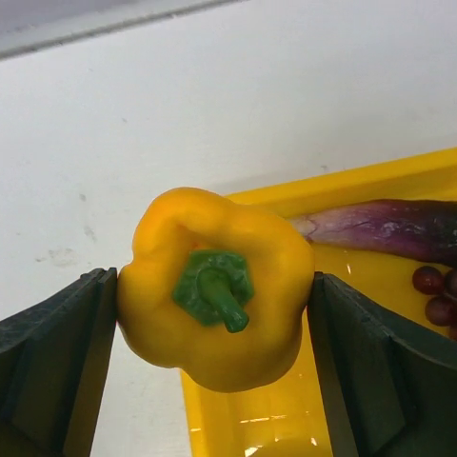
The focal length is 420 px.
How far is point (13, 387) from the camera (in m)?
0.07
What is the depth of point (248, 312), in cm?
14.3
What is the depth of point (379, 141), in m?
0.33
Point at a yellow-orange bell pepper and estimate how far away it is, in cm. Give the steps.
Position in the image: (216, 278)
Edge pixels: (127, 265), (299, 318)
Span in the image = sqrt((299 - 127)^2 + (318 - 265)^2) = 180 px
Real span ≈ 6.3 cm
Depth = focal length * real span / span in the image = 420 * 6.3 / 180 = 14.7 cm
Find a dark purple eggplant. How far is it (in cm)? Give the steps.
Position in the image: (454, 233)
Edge pixels: (401, 256), (410, 200)
Span in the image = sqrt((410 - 401)^2 + (256 - 200)^2) = 57 px
Real span ≈ 3.9 cm
Depth = focal length * real span / span in the image = 420 * 3.9 / 57 = 28.7 cm
